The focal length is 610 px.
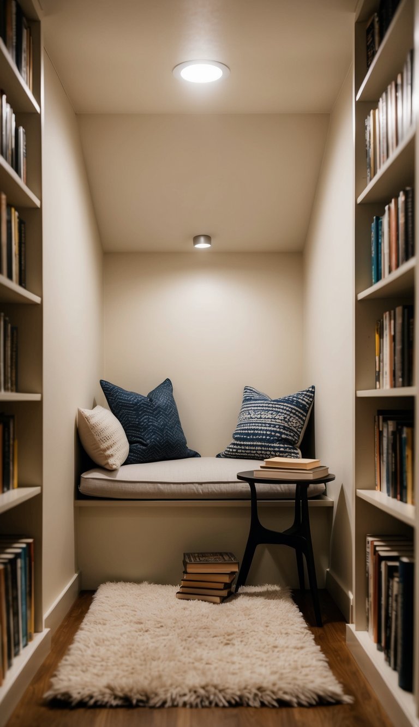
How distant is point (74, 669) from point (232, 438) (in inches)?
76.1

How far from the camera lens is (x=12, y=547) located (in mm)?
1945

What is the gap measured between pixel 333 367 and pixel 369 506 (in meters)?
0.84

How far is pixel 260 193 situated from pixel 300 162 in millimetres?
290

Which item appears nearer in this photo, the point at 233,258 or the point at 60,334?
the point at 60,334

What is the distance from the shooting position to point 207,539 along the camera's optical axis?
284 centimetres

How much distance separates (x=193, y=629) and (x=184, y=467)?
0.88 m

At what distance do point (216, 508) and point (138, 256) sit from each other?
5.53ft

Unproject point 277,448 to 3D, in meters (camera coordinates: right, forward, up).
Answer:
(0.35, 3.09, -0.43)

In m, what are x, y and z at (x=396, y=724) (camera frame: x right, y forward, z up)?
(0.50, 1.64, -0.97)

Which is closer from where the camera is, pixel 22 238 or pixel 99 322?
pixel 22 238

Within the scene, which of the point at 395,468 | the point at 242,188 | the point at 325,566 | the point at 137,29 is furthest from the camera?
the point at 242,188

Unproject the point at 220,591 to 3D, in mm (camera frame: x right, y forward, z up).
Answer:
(47, 2559, -958)

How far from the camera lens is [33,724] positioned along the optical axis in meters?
1.69

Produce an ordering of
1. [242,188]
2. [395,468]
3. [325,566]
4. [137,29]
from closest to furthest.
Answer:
[395,468] < [137,29] < [325,566] < [242,188]

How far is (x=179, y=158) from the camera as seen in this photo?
10.5 feet

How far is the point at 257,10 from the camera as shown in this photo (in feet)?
7.20

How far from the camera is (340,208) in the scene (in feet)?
8.96

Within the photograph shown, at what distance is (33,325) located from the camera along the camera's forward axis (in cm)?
213

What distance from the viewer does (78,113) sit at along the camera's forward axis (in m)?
3.03

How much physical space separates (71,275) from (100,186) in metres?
0.83

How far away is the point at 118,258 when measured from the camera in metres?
3.74

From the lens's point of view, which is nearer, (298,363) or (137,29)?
(137,29)
